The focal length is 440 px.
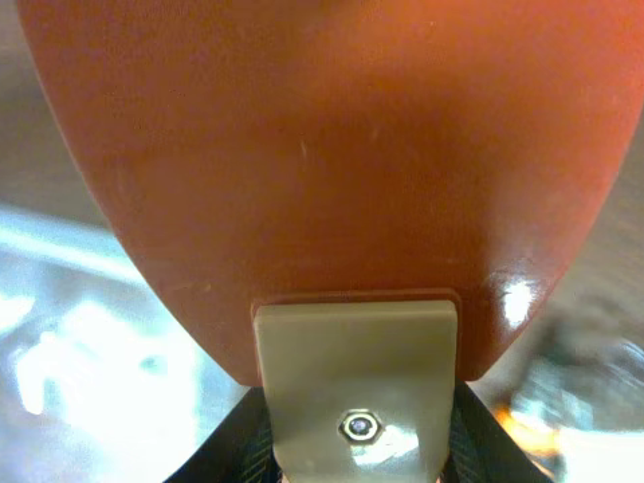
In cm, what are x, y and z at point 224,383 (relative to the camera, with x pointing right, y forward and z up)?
(-7.0, 32.6, -10.4)

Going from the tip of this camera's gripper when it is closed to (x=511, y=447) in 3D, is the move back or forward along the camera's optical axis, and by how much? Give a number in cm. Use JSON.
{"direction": "back", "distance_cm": 3.3}

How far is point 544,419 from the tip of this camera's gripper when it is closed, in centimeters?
22.5

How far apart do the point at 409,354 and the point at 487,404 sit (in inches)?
9.13

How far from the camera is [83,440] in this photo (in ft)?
1.223

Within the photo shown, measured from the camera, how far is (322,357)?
7.6 centimetres

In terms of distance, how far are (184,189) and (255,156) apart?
0.014m

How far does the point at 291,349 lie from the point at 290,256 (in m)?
0.016

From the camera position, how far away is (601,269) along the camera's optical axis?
241mm

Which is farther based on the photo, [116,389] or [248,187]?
[116,389]

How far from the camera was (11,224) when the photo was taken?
1.218 ft

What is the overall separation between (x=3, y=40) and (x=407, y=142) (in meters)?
0.408

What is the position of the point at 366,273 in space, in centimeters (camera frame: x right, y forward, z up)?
(0.8, 7.7, -0.6)

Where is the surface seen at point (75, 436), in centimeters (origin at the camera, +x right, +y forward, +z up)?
(-20.2, 37.5, -16.1)

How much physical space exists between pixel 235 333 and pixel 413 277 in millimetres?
35

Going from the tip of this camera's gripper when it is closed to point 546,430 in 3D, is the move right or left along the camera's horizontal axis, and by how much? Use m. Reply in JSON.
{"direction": "right", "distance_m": 0.133}

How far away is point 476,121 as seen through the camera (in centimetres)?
6.8

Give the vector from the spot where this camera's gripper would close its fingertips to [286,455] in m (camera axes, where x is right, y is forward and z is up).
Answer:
(-0.014, -0.012, -0.006)

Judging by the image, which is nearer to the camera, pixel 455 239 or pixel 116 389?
pixel 455 239

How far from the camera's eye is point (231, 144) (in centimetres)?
7.3

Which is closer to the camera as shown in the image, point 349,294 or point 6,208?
point 349,294

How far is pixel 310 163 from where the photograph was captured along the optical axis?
7.3cm

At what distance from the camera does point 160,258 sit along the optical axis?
0.081 metres

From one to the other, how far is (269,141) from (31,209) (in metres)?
0.365

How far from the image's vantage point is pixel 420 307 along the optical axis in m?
0.073
